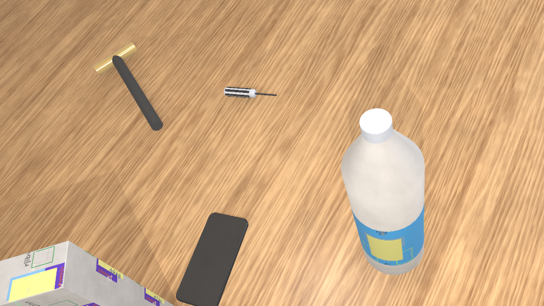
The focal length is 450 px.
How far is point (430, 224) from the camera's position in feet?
2.199

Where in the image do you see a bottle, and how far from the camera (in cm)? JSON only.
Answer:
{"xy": [386, 193], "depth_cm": 45.4}

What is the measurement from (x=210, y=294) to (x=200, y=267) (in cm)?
5.1

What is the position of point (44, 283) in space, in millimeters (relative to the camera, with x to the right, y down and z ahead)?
(-234, 134, 458)

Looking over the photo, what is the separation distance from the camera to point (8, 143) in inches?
41.21

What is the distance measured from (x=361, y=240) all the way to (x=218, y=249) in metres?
0.248

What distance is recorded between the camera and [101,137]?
38.27 inches

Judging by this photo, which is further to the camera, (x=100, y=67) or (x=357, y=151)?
(x=100, y=67)

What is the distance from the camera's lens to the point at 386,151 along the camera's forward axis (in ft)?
1.419

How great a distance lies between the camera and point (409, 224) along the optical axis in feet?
1.694

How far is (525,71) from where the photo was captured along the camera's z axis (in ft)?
2.534

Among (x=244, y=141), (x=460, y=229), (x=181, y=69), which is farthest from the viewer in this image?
(x=181, y=69)

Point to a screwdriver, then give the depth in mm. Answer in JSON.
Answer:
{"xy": [242, 92], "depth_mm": 907}

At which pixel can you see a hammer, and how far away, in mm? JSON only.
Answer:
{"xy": [130, 82], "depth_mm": 1009}

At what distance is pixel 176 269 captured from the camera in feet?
2.443

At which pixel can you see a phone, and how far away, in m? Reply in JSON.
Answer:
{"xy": [212, 260], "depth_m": 0.726}

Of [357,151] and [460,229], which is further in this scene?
[460,229]

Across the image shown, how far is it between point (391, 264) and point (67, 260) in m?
0.405

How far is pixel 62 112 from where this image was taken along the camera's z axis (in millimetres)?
1056

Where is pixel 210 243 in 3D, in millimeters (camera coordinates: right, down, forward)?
(-103, 151, 744)

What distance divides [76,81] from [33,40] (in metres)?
0.294
